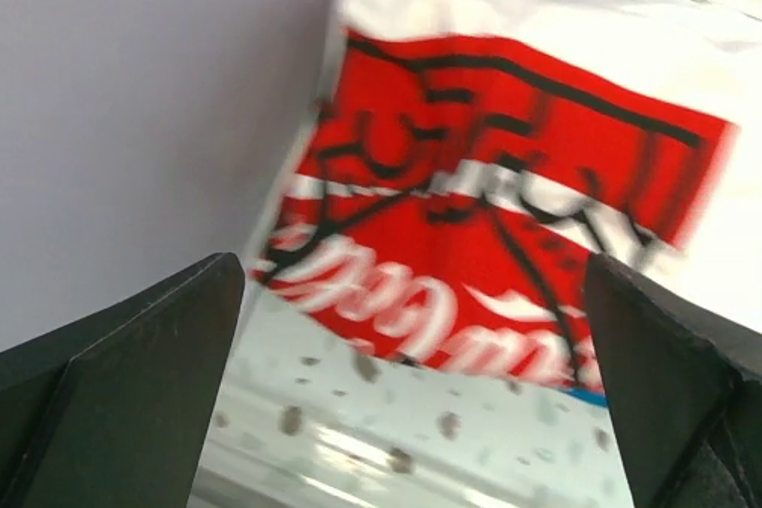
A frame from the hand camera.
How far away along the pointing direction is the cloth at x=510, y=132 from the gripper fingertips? approx. 4.8 inches
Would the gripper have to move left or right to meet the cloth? right
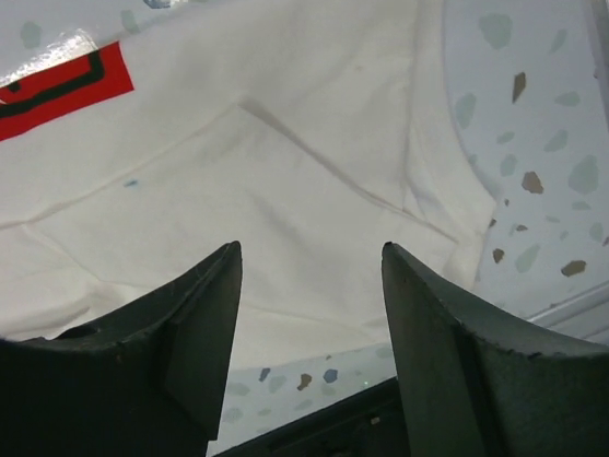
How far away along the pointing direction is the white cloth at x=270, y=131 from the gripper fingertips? approx. 4.6 inches
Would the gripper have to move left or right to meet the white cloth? left
